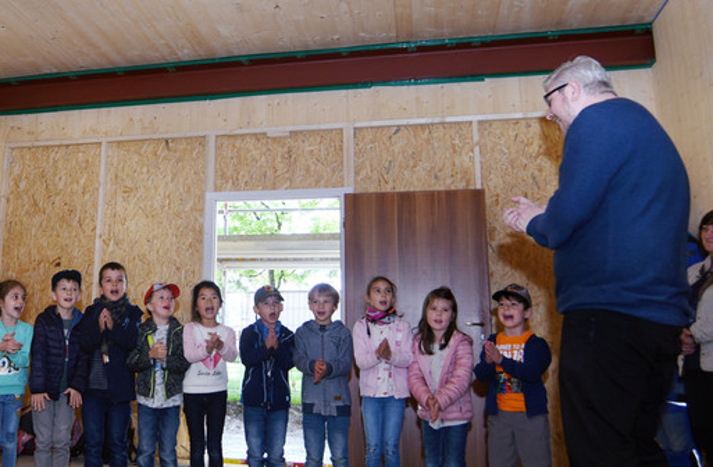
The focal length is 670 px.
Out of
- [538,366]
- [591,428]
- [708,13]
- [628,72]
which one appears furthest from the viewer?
[628,72]

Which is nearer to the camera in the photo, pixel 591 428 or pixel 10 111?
pixel 591 428

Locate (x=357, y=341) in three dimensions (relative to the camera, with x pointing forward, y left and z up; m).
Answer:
(4.09, 0.01, -0.65)

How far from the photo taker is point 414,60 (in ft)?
19.2

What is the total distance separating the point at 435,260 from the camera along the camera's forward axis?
537 centimetres

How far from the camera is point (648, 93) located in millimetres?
5628

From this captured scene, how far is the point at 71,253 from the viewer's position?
5.84 metres

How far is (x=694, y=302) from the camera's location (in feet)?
12.2

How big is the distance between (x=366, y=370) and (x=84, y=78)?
412cm

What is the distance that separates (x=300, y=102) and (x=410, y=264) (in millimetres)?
1773

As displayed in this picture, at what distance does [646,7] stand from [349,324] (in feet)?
10.8

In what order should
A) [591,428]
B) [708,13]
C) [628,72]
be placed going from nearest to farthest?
1. [591,428]
2. [708,13]
3. [628,72]

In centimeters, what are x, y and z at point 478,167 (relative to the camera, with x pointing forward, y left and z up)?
(566, -97, 54)

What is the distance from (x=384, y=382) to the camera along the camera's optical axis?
392 cm

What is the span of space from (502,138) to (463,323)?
1.58 m

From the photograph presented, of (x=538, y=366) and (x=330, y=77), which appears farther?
(x=330, y=77)

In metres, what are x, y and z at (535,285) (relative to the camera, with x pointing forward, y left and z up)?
(5.46, -1.36, -0.40)

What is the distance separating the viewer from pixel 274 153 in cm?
584

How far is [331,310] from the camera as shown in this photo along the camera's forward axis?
4051mm

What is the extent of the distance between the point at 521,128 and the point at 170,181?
3.04 metres

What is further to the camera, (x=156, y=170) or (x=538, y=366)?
(x=156, y=170)

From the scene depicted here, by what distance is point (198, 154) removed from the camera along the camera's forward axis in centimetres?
593

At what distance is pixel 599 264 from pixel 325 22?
3.94m
